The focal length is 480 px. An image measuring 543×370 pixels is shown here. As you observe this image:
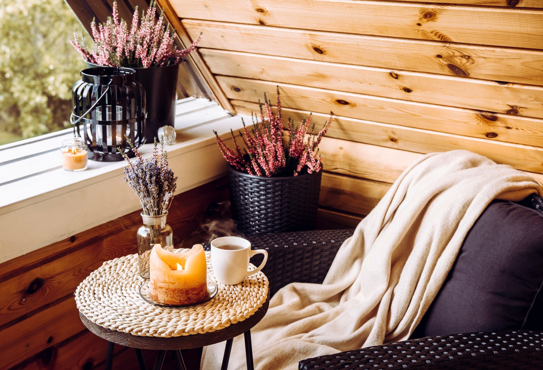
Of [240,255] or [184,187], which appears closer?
[240,255]

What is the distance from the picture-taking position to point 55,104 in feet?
16.4

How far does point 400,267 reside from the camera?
1.47 metres

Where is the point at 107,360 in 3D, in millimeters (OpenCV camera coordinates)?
(-408, 434, 1197)

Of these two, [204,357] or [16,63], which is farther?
[16,63]

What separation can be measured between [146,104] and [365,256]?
36.2 inches

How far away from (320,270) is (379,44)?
0.76 meters

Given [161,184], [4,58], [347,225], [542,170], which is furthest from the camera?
[4,58]

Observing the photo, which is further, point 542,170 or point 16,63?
point 16,63

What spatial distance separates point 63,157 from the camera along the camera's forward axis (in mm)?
1452

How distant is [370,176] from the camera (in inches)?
77.4

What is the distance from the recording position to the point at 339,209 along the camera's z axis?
2129mm

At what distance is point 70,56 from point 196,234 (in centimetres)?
378

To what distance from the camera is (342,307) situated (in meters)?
1.50

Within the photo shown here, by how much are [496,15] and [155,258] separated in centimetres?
101

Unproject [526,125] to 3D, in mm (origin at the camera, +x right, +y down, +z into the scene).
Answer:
(775, -179, 1464)

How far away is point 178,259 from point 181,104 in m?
1.32

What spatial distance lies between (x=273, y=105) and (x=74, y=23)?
11.4ft

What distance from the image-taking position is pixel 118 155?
1.57 metres

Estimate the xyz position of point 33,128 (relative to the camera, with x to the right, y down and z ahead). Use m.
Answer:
(-2.40, -0.57, 4.86)

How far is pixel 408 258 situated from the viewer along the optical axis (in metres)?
1.44

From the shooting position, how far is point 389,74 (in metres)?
1.56

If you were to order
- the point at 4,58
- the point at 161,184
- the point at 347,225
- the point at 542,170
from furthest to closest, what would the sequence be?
1. the point at 4,58
2. the point at 347,225
3. the point at 542,170
4. the point at 161,184
